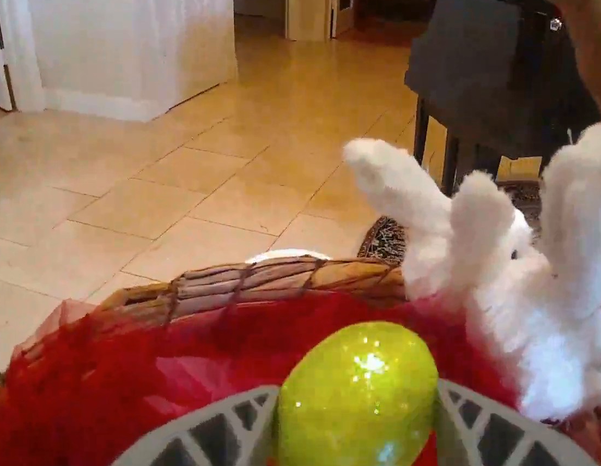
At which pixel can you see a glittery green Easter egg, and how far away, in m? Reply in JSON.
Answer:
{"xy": [356, 414], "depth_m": 0.110}

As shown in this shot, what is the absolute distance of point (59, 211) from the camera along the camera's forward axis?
2107 millimetres

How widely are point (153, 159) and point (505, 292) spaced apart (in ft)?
8.232

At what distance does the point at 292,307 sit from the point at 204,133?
2.701 metres

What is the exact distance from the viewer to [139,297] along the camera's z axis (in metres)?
0.224

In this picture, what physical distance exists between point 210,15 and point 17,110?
128.0 centimetres

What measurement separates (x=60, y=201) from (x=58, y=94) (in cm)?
121.6

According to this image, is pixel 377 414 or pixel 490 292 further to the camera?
pixel 490 292

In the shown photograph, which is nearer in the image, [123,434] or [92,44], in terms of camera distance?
[123,434]

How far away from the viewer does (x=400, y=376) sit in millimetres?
114

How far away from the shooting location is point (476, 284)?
0.176 metres

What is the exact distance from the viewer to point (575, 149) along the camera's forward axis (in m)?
0.121

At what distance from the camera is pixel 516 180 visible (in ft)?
7.989

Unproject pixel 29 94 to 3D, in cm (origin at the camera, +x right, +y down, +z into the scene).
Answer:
(-158.9, -80.9, 308.6)

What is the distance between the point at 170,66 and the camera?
10.006 ft

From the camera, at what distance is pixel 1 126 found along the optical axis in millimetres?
2890

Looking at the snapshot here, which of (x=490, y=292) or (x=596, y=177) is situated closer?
(x=596, y=177)

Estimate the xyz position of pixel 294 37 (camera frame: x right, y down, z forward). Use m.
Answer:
(-0.062, -1.626, 4.379)
